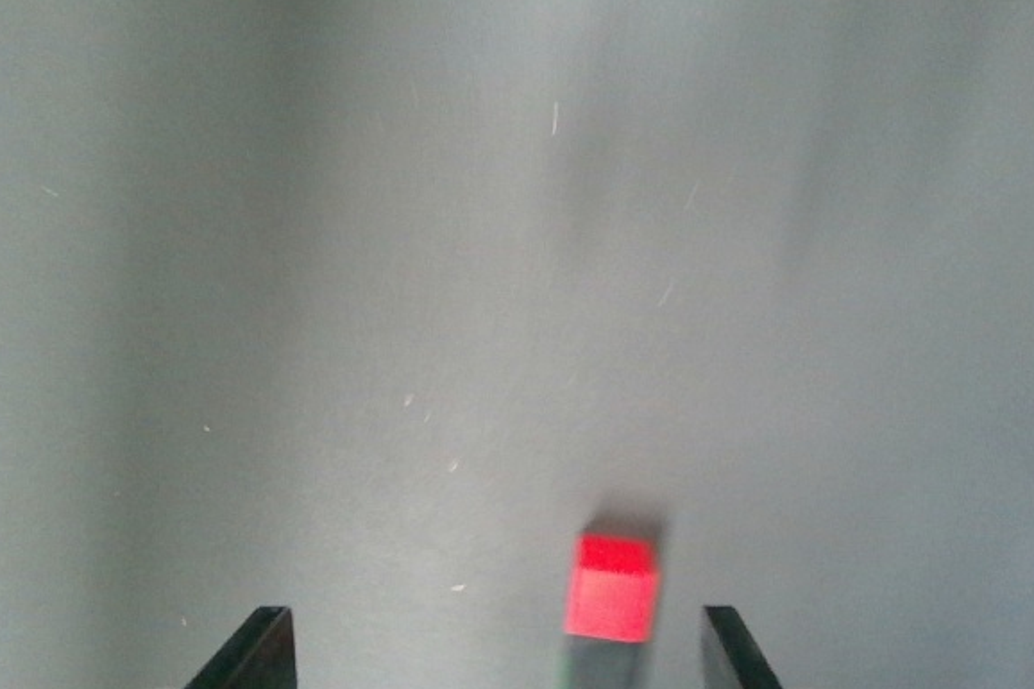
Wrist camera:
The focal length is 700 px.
- width (the red cube seen at column 614, row 573): 4.2 centimeters
- range to the red cube seen at column 614, row 573: 32.6 centimeters
